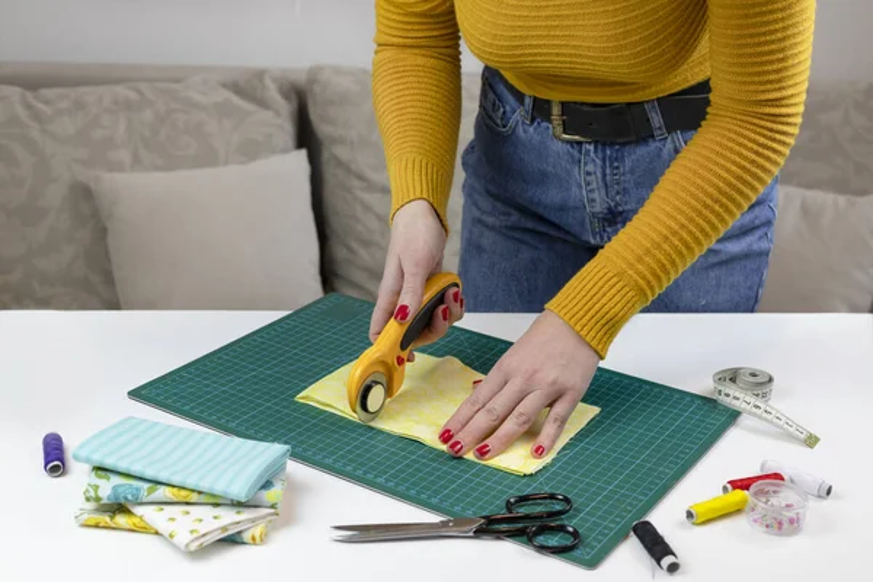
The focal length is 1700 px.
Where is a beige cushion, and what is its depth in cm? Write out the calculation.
Location: (213, 234)
Edge pixels: (108, 234), (315, 237)
Apparent size = sqrt((315 - 108)**2 + (237 - 234)**2) = 207 px
True size ~ 33.6 cm
Distance from the camera = focal length * true size / apparent size = 1700 * 33.6 / 207 = 275.9 cm
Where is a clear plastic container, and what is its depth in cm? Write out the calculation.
Location: (777, 508)
Edge pixels: (750, 499), (805, 517)
Apparent size = sqrt((805 - 750)**2 + (517 - 499)**2) = 58 px
True size ~ 5.2 cm
Distance from the camera = focal length * true size / apparent size = 1700 * 5.2 / 58 = 152.4 cm
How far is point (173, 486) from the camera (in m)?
1.526
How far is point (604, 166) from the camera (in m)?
1.906
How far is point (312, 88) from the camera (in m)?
2.948
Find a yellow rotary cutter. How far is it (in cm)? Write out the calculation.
Location: (393, 352)
Edge pixels: (354, 411), (448, 272)
Apparent size = sqrt((448 - 354)**2 + (411 - 272)**2) = 168 px
True size ~ 16.8 cm
Distance from the camera = focal length * true size / apparent size = 1700 * 16.8 / 168 = 170.0 cm
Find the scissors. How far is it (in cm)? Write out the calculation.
Location: (482, 525)
Edge pixels: (336, 537), (575, 528)
Apparent size = sqrt((575 - 336)**2 + (537 - 528)**2) = 239 px
True size ~ 21.2 cm
Distance from the camera = focal length * true size / apparent size = 1700 * 21.2 / 239 = 150.8 cm
